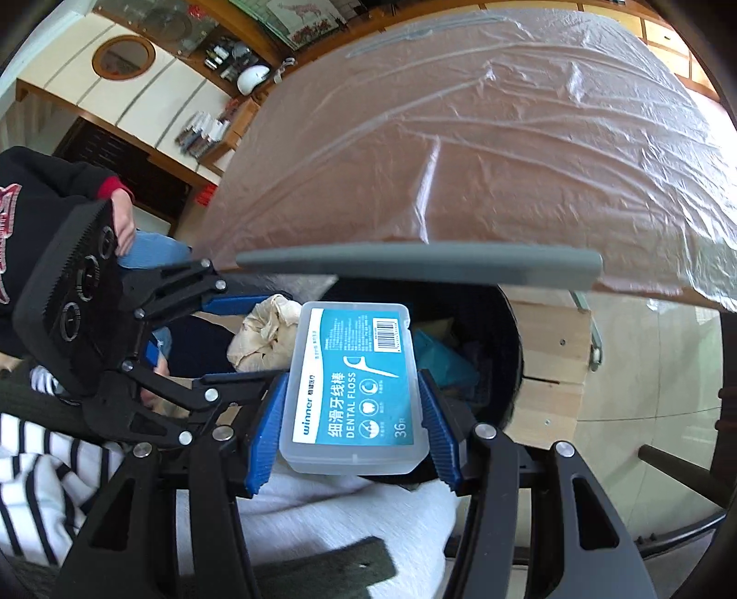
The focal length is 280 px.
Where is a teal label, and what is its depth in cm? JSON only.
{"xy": [354, 383], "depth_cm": 11.1}
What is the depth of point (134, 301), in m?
0.157
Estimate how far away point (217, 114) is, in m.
1.658
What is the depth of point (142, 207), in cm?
240.5
